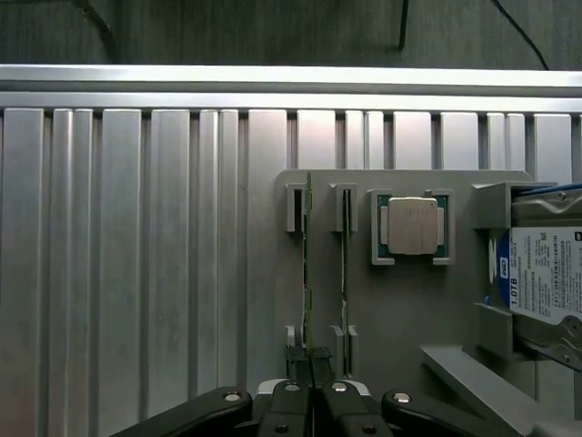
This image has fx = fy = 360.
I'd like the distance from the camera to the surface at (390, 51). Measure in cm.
Roughly 117 cm from the viewpoint.
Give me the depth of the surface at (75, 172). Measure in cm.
Roughly 29 cm from the viewpoint.
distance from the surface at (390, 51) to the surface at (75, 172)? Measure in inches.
Roughly 45 in in a straight line.
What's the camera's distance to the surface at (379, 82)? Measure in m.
I'd say 0.29 m.
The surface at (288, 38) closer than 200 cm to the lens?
Yes.
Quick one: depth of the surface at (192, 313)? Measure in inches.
It's 11 in away.
